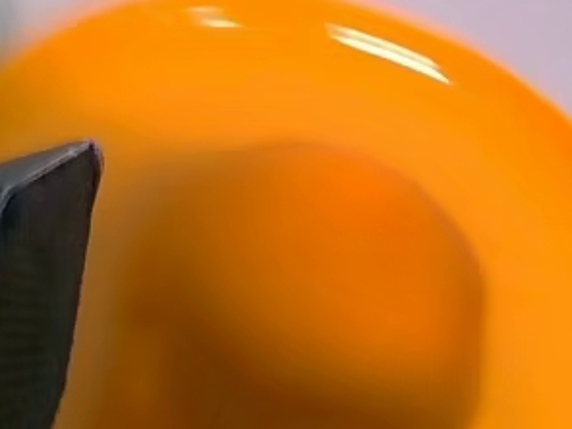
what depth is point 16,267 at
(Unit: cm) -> about 7.4 centimetres
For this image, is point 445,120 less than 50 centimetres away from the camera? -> yes
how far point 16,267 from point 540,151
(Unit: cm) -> about 19.6 centimetres
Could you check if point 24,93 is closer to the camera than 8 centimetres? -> no
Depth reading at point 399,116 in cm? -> about 24.3 centimetres
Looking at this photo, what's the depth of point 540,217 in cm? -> about 22.7 centimetres
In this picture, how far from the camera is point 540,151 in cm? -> about 23.7 centimetres
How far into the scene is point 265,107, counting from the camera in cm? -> about 22.7 centimetres
